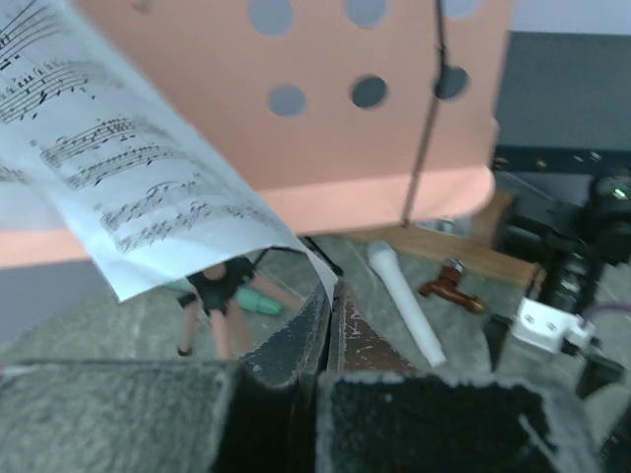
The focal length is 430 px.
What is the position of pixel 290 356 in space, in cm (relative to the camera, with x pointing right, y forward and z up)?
(-0.5, 8.2, -2.3)

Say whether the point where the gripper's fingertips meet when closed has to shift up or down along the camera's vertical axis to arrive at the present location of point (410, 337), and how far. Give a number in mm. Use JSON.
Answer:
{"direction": "down", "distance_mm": 142}

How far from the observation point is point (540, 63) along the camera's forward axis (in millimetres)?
589

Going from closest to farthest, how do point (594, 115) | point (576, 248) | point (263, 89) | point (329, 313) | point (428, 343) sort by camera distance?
point (329, 313)
point (263, 89)
point (576, 248)
point (594, 115)
point (428, 343)

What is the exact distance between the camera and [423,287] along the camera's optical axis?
2.320 feet

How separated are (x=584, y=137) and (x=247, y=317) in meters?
0.55

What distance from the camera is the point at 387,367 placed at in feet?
0.24

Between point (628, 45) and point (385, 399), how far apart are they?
815mm

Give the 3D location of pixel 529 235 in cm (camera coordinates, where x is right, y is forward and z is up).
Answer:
(22.6, 43.0, 0.2)

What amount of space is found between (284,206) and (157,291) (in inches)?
22.47

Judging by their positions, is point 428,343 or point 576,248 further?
point 428,343

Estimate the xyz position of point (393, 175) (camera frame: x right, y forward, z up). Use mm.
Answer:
(48, 256, 37)

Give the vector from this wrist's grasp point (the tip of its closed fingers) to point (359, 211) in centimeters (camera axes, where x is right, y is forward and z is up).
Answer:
(1.8, 9.7, 3.3)

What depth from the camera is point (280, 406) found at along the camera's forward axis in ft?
0.15

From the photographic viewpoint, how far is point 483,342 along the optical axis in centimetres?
65.1

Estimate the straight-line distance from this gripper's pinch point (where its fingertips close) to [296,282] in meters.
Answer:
0.60

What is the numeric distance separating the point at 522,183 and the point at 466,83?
29.11 inches

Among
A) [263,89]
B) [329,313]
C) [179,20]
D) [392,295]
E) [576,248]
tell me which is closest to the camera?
[329,313]

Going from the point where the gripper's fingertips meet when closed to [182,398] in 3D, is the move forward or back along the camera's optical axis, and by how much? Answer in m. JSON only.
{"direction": "back", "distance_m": 0.116}

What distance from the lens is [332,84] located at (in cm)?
21.5

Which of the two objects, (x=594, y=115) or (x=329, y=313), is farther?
(x=594, y=115)

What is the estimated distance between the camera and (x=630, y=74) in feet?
1.84

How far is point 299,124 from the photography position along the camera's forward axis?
0.23 m

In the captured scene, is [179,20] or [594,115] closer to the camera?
[179,20]

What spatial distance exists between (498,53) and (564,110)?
1.256 ft

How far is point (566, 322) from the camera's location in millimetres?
366

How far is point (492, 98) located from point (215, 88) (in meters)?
0.15
